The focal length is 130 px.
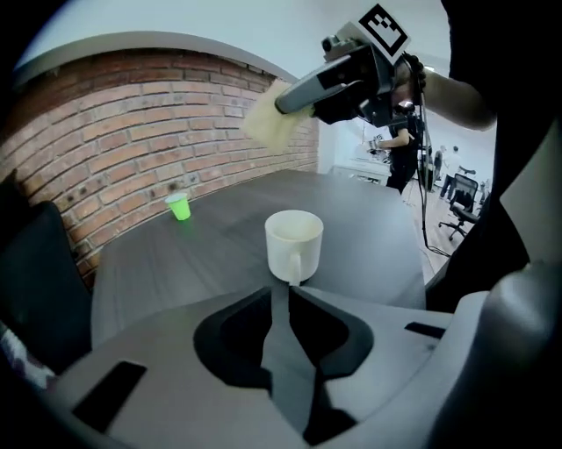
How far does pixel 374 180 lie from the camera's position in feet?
4.228

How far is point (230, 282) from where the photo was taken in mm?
219

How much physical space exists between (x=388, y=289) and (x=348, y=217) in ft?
0.848

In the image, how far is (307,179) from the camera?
2.746 ft

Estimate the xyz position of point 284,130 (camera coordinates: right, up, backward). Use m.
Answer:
(0.001, 0.123, -0.155)

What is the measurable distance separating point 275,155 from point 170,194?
816mm

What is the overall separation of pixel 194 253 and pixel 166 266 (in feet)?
0.245

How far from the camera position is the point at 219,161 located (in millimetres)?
660

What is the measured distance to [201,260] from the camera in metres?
0.266

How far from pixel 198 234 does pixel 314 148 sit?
1.735 meters

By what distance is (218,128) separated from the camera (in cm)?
58.3

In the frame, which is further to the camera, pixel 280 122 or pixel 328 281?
pixel 328 281

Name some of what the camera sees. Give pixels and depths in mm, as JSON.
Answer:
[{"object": "scrubber", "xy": [266, 118], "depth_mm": 147}]

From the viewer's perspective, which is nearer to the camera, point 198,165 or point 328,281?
point 328,281

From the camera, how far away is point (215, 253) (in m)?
0.284

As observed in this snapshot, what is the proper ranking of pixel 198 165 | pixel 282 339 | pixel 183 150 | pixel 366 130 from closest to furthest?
1. pixel 282 339
2. pixel 183 150
3. pixel 198 165
4. pixel 366 130

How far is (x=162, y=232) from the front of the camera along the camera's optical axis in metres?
0.360

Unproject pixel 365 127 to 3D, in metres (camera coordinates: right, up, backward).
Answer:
(2.362, 2.732, -2.951)
